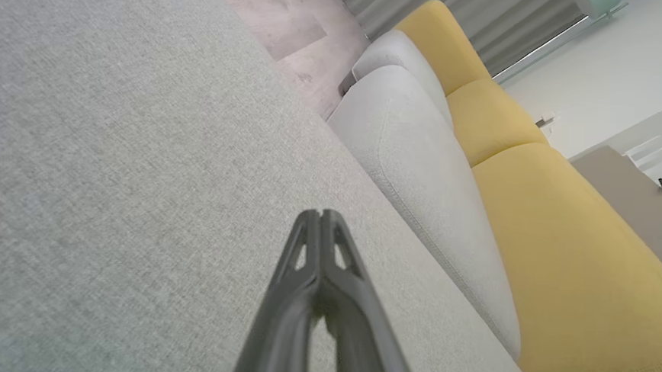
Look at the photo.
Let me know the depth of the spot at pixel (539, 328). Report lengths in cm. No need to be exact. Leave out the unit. 85
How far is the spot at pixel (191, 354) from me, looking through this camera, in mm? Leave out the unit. 144
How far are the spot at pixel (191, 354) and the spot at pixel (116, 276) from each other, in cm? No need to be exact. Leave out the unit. 4
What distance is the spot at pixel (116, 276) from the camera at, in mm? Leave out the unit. 136
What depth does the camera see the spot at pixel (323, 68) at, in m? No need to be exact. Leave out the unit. 1.83
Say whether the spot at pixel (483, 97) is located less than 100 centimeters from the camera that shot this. No.
